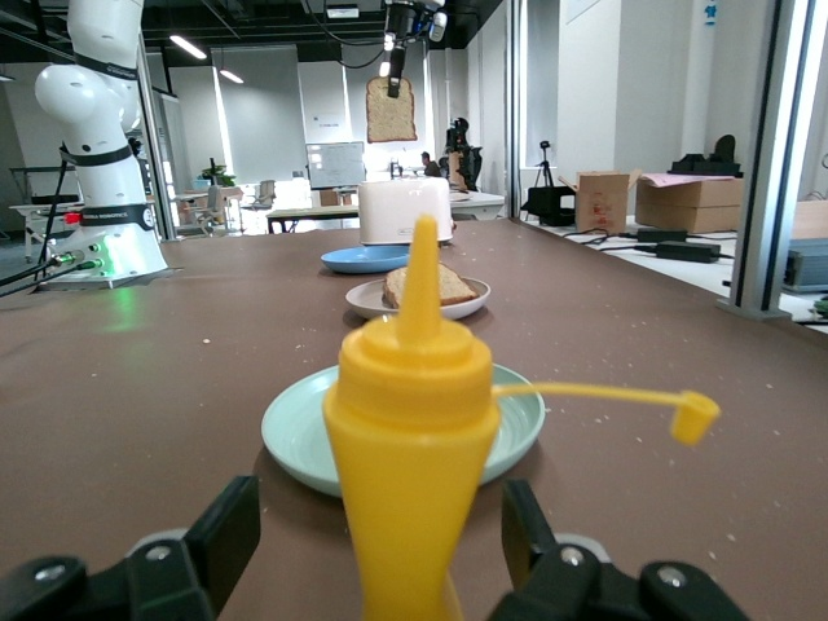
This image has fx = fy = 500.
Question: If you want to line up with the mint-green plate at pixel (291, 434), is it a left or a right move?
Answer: left

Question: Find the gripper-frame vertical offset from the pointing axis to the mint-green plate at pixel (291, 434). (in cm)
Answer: down: 4.9

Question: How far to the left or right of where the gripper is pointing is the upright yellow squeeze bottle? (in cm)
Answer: right: 0.9

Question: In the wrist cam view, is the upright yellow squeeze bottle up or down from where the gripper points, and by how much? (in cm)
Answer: up: 4.0

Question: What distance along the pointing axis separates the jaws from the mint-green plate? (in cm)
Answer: 18.9

